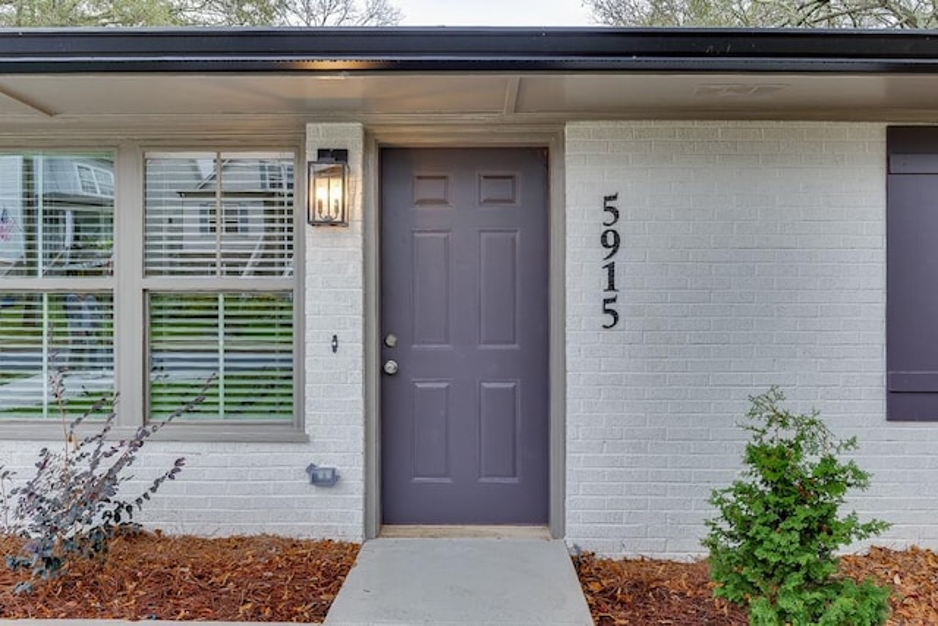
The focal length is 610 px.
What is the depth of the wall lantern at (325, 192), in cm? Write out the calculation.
Opposite edges: (327, 149), (327, 225)
Physical span ≈ 37.9 cm
Span in pixels = 225 - 149 = 76 px
Distance = focal length × physical span / span in pixels = 610 × 37.9 / 76 = 304.2 cm
